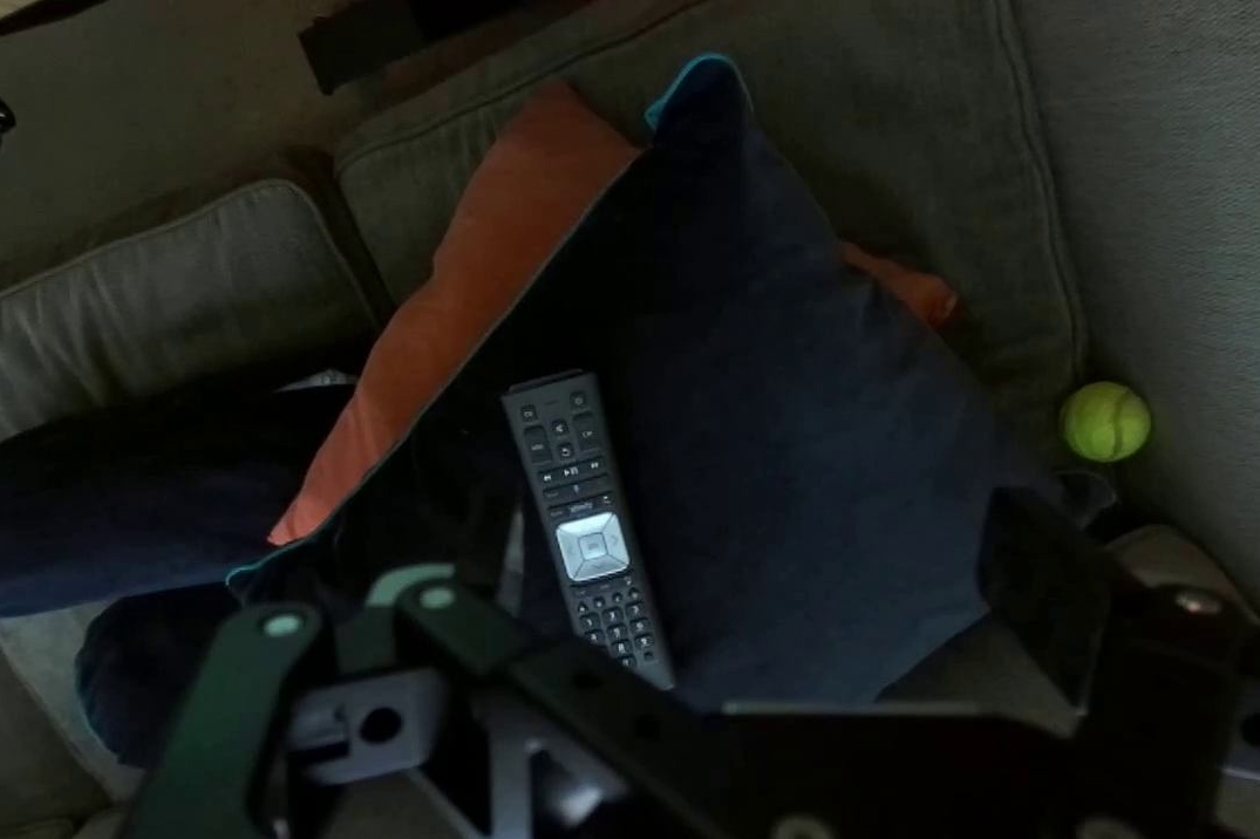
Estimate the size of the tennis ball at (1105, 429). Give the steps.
True span ≈ 6.3 cm
Edges: (1105, 382), (1105, 462)
Apparent span = 462 − 382 = 80 px
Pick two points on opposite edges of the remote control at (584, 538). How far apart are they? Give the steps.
True span ≈ 4.4 cm
Edges: (550, 547), (631, 526)
Apparent span = √((631 − 550)² + (547 − 526)²) = 84 px
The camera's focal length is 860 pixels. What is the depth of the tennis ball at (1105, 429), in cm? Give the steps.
Distance from the camera = focal length × true span / apparent span = 860 × 6.3 / 80 = 67.7 cm
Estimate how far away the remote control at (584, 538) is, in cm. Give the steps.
Distance from the camera = focal length × true span / apparent span = 860 × 4.4 / 84 = 45.0 cm
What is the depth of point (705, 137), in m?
0.458
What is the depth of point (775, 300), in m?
0.464
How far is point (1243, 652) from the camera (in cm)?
10.7
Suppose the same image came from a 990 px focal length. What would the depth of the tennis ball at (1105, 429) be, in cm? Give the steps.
Distance from the camera = focal length × true span / apparent span = 990 × 6.3 / 80 = 78.0 cm
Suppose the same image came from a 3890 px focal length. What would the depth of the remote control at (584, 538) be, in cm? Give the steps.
Distance from the camera = focal length × true span / apparent span = 3890 × 4.4 / 84 = 203.8 cm
